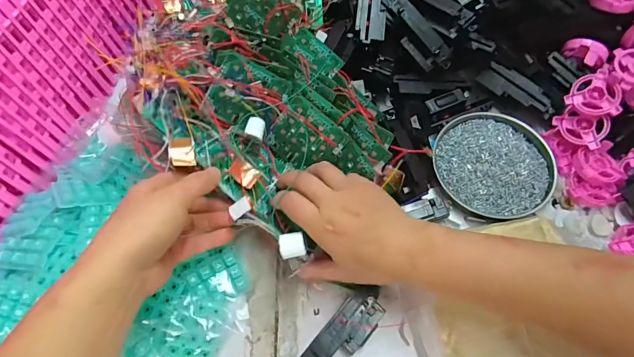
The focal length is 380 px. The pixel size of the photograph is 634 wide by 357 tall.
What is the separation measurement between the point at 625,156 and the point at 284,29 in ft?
1.44

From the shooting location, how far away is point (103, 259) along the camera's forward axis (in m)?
0.25

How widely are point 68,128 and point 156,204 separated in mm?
259

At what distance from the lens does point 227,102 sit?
386 millimetres

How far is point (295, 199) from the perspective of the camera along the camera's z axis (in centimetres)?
34.8

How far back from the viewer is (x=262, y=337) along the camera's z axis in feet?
1.27

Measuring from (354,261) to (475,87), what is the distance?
306 millimetres

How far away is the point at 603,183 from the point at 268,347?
411 mm

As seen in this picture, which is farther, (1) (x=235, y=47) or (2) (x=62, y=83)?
(2) (x=62, y=83)

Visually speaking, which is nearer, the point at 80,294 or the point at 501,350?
the point at 80,294

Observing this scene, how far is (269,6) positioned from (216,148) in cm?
17.9

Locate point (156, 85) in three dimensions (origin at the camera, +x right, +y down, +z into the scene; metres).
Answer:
(-0.155, -0.091, 0.366)

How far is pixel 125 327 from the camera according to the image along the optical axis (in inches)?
10.37

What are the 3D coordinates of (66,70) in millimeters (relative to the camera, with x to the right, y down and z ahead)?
(-293, -127, 442)

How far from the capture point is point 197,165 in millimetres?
364

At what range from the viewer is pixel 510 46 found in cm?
46.0

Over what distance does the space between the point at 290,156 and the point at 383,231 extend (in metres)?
0.14

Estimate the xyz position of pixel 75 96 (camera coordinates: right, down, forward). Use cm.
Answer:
(-29.1, -10.0, 45.5)

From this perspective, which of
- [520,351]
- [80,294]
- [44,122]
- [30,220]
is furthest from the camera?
[44,122]

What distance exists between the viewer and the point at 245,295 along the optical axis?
0.40 metres

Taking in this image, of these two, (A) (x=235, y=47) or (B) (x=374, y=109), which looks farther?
(B) (x=374, y=109)

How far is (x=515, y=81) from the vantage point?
0.46 m

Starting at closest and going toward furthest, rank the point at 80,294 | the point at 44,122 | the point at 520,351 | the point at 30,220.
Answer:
the point at 80,294
the point at 520,351
the point at 30,220
the point at 44,122
